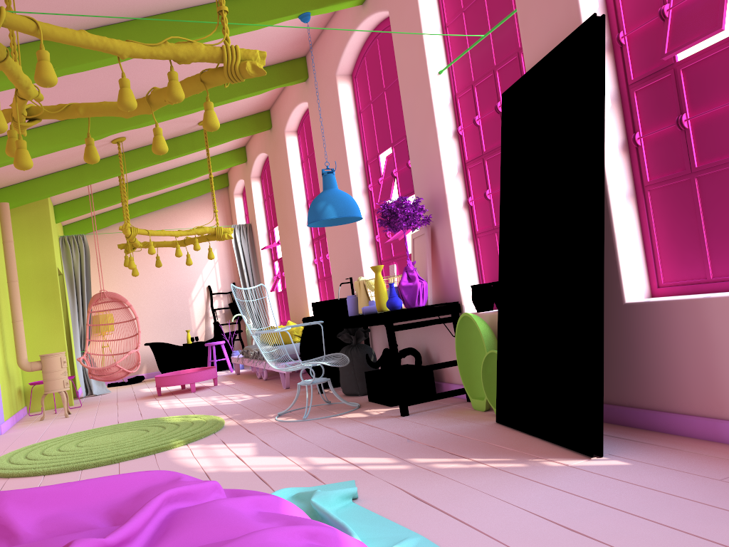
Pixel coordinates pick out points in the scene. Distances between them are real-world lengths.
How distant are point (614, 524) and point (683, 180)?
1.95 metres

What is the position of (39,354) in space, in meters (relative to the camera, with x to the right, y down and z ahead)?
(-4.79, 1.08, 9.31)

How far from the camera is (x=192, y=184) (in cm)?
1338

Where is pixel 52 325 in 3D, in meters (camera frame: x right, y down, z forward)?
(-4.65, 0.67, 9.41)

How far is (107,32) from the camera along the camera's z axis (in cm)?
523

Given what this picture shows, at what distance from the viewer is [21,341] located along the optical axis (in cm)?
797

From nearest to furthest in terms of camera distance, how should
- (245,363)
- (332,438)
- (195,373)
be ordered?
(332,438) < (195,373) < (245,363)

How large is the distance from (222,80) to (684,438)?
10.4 ft

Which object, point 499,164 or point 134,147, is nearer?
point 499,164

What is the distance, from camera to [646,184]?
3.55 meters

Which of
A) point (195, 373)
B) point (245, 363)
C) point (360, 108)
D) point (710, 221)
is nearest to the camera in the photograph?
point (710, 221)

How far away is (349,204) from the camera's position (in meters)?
5.73

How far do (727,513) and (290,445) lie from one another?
2831 mm

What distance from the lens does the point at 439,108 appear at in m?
5.26

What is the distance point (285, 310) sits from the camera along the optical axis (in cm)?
1136

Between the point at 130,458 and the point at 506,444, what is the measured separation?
2.76 m

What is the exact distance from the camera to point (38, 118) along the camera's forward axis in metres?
4.20

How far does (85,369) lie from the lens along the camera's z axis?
34.9 feet

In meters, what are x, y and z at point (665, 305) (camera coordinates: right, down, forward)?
(1.56, 0.13, 3.27)

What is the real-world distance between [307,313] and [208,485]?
23.9ft

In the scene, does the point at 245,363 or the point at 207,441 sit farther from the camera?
the point at 245,363

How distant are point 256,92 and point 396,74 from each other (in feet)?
7.45
